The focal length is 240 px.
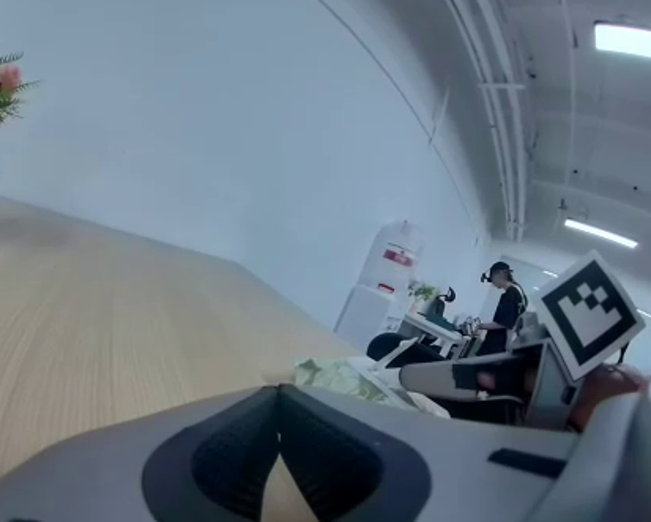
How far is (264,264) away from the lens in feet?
3.403

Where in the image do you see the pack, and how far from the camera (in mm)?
(336,380), 223 mm

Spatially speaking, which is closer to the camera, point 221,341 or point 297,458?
point 297,458

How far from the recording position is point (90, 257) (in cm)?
30.8

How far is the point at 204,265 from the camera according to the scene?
2.107 ft

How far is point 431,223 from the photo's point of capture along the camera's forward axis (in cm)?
210.5

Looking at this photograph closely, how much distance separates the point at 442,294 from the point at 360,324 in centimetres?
184.0

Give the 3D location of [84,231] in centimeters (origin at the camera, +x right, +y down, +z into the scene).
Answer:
(-60.6, -8.8, 41.6)

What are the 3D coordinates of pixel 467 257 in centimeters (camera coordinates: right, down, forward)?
(201.4, -5.9, 323.5)

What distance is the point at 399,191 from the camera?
1639mm

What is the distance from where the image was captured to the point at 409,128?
154.2 cm

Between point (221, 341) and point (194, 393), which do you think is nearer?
point (194, 393)

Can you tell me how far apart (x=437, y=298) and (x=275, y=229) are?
2430mm

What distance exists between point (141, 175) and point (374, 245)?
4.394 ft

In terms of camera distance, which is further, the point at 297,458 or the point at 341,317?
the point at 341,317

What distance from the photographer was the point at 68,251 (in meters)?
0.279

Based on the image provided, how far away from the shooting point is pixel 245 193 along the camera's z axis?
886mm

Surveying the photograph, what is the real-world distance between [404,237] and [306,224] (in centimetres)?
67.6
